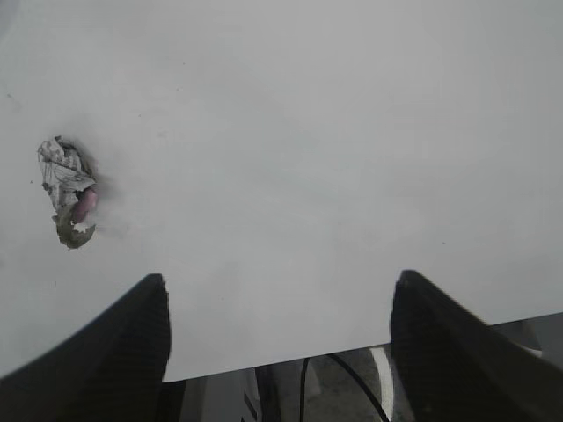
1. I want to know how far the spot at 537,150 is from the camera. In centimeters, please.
about 31.2 cm
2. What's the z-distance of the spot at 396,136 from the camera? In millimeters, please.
about 301 mm
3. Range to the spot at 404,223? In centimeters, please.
about 31.4 cm
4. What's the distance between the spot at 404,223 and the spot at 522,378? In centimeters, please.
about 25.0 cm
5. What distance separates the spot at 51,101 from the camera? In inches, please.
about 10.9 in
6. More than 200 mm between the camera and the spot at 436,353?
nope
